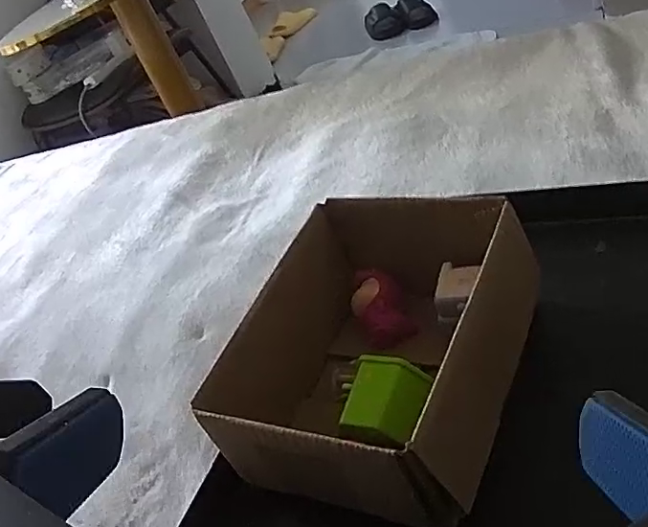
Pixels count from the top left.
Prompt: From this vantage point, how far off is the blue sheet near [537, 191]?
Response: I don't see a blue sheet.

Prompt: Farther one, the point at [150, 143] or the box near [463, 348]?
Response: The point at [150, 143].

